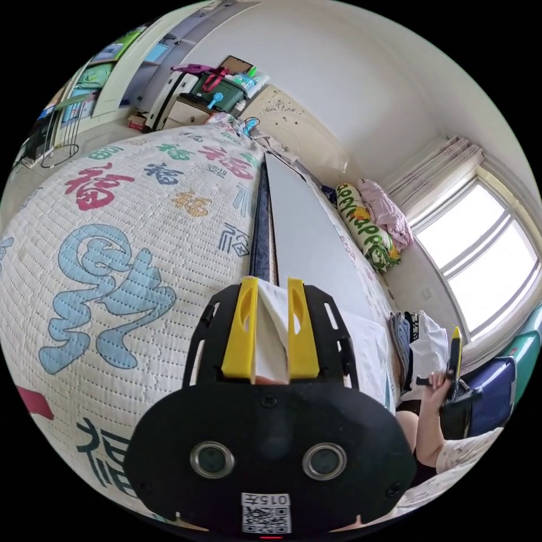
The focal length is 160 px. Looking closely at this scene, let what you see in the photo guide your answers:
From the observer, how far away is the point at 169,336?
0.193 m

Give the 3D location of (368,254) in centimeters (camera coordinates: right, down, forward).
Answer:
(123.1, -28.7, 181.3)

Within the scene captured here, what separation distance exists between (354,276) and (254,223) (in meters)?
0.663

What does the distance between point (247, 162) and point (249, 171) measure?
136mm

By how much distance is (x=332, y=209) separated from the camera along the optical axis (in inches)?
77.26

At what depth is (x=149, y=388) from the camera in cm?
13.4

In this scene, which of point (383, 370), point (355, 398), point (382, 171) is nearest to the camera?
point (355, 398)

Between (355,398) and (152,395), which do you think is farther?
(152,395)

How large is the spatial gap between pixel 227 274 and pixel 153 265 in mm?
144

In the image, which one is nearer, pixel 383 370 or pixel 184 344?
pixel 184 344

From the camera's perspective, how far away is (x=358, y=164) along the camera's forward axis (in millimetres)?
2322

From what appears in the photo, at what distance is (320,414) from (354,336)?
53.3 cm

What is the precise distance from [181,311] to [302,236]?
0.521m

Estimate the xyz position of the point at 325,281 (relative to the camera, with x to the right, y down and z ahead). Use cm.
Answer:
(18.8, 1.7, 54.5)

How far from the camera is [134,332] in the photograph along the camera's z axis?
6.30 inches

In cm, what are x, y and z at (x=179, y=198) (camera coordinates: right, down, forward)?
(-23.2, -19.4, 32.6)

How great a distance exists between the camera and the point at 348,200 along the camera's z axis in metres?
2.096

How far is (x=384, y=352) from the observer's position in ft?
1.834

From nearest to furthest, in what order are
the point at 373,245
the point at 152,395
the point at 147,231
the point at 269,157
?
the point at 152,395 < the point at 147,231 < the point at 269,157 < the point at 373,245

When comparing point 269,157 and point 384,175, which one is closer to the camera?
point 269,157

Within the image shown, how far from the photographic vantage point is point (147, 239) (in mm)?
235

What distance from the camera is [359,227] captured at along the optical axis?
1.799m

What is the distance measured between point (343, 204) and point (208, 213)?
236.7 cm
